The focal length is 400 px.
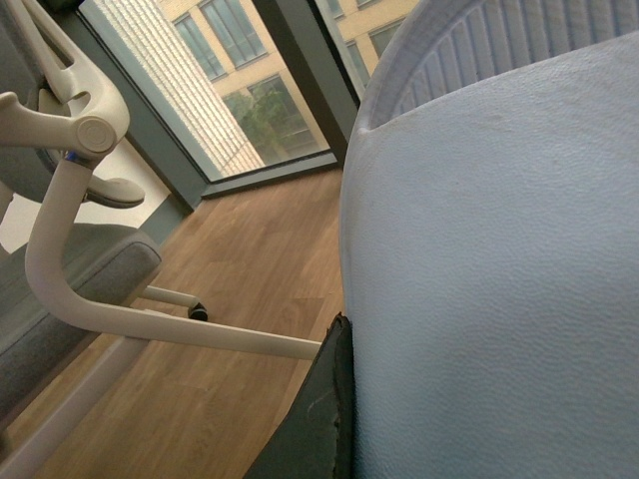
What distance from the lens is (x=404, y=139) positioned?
0.271 feet

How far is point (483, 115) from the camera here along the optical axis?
0.240ft

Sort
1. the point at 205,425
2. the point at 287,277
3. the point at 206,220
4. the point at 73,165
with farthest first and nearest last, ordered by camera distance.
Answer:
the point at 206,220
the point at 287,277
the point at 205,425
the point at 73,165

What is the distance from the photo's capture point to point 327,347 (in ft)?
0.246

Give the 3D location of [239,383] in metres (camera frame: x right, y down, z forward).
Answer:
(-0.171, 0.298, 0.852)

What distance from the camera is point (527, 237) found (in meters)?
0.062

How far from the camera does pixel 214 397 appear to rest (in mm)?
859

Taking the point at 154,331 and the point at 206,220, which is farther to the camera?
the point at 206,220

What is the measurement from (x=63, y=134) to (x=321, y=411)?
446 millimetres

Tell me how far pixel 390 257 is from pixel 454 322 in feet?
0.054

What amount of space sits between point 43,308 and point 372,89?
1.541 feet

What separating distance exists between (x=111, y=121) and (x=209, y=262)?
926mm

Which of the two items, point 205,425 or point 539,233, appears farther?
point 205,425

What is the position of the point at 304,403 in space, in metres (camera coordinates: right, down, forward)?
(-0.002, 0.026, 0.064)

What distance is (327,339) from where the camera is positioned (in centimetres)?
7.7

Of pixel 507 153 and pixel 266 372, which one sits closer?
pixel 507 153

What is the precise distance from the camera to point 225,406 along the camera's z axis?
2.689ft

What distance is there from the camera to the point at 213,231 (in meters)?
1.497

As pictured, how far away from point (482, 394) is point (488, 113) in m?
0.049

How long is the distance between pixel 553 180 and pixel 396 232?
2.7 cm

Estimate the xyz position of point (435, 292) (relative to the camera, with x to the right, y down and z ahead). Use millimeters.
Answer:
(20, 8, 66)

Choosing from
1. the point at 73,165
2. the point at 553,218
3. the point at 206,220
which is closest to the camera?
the point at 553,218

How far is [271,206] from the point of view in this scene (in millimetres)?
1406
